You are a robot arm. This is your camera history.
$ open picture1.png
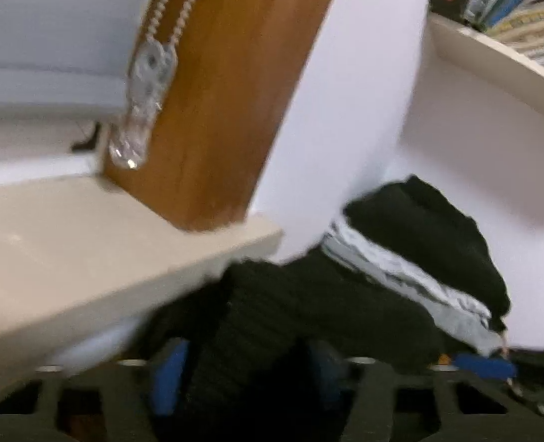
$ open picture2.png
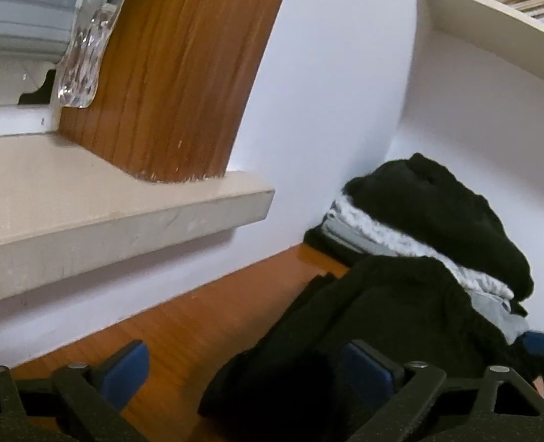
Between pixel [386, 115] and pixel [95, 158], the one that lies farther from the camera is pixel [386, 115].
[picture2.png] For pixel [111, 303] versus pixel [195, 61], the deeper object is pixel [111, 303].
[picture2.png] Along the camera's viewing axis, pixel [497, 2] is 44 cm out.
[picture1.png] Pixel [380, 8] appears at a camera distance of 38 cm.
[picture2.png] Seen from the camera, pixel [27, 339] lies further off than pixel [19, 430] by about 13 cm.
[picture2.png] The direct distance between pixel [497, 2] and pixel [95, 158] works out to 60 cm.
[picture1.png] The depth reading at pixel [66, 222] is 22 cm.
